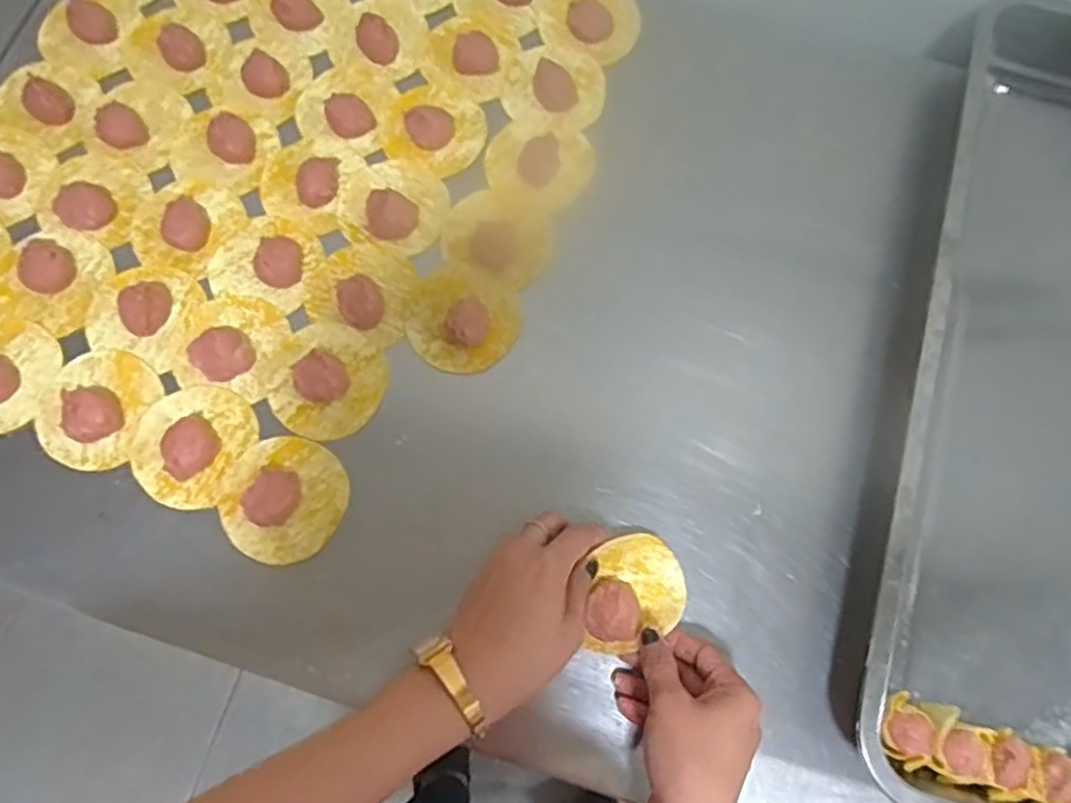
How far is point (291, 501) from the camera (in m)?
0.47
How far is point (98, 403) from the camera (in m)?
0.48
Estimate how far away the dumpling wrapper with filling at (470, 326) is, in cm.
51.5
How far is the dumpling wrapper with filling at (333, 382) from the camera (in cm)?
50.4
